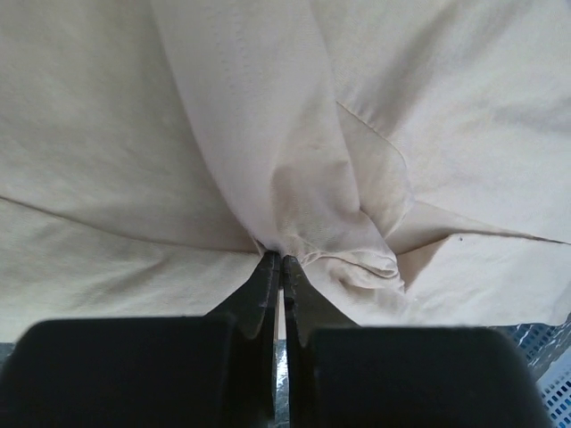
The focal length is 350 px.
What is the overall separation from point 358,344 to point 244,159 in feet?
0.371

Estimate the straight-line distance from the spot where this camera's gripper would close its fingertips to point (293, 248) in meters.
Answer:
0.011

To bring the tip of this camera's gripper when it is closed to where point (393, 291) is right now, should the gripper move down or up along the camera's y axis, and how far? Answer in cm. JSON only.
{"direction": "down", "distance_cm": 2.7}

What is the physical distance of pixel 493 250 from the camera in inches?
10.89

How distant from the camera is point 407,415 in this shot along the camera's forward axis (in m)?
0.028

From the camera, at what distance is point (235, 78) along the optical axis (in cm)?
12.3

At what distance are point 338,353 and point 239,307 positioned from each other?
5.8 centimetres

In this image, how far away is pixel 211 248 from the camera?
16.1 cm

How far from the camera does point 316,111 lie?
14.2cm

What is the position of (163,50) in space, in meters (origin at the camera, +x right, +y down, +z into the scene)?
(-0.041, -0.056, 0.115)

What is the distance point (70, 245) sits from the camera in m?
0.133

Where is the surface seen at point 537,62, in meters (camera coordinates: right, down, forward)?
(0.139, -0.086, 0.191)

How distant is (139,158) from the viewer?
0.129 meters

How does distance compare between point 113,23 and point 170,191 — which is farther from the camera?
point 170,191

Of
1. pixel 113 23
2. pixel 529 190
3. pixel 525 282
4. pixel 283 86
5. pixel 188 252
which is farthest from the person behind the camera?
pixel 525 282

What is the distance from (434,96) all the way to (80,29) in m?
0.153

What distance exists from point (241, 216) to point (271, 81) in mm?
55

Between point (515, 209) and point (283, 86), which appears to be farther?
point (515, 209)

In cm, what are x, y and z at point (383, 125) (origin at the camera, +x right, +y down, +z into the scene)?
(4.6, -4.4, 16.5)

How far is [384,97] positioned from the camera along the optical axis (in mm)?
161

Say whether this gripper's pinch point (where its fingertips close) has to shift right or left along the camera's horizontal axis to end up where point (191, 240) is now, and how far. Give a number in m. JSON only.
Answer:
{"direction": "left", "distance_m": 0.041}

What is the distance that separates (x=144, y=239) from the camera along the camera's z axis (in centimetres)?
14.7

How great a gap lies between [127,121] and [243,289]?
0.073m

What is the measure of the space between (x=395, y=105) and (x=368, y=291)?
0.105 metres

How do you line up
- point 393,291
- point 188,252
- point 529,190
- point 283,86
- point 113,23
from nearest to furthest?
point 113,23
point 283,86
point 188,252
point 393,291
point 529,190

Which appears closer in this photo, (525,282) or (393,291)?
(393,291)

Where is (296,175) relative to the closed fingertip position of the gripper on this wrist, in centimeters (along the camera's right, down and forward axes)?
(0.6, -3.7, 0.1)
